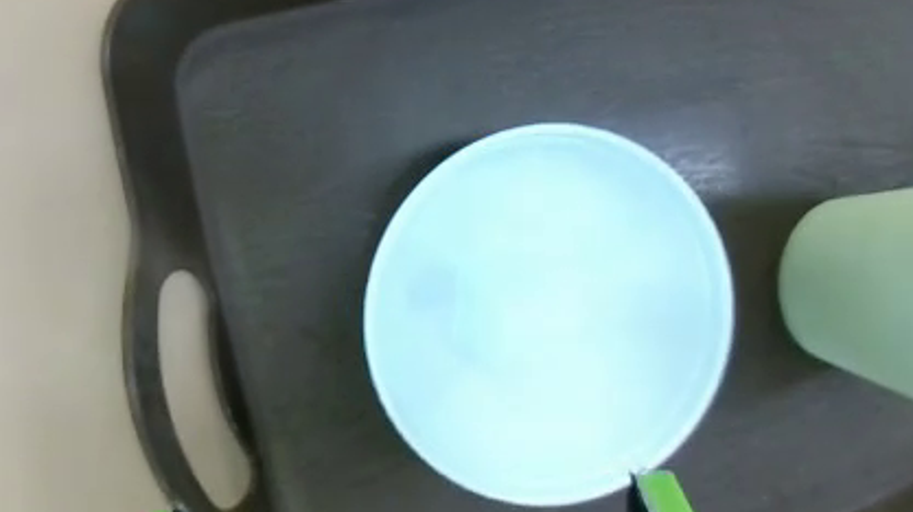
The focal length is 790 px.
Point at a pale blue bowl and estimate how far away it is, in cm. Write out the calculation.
Location: (550, 298)
Endpoints: (548, 125), (548, 504)
Size in pixels = 504 - 125 = 379 px
True size: about 13.4 cm
Depth = focal length * true size / size in pixels = 790 * 13.4 / 379 = 27.9 cm
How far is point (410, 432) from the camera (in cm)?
26.7
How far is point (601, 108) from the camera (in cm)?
29.0
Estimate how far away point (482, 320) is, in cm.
27.5
